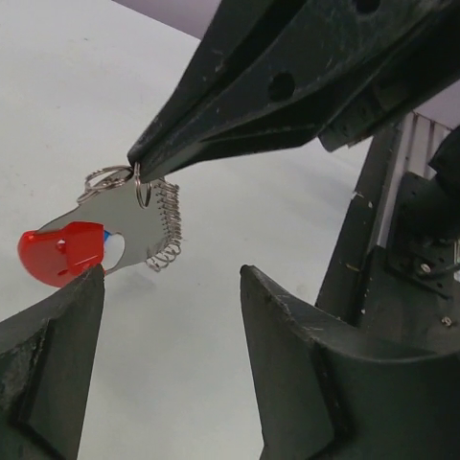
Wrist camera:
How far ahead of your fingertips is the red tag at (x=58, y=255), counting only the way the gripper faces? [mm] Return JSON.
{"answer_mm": 35}
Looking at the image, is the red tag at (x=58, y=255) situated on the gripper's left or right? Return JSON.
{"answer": "left"}
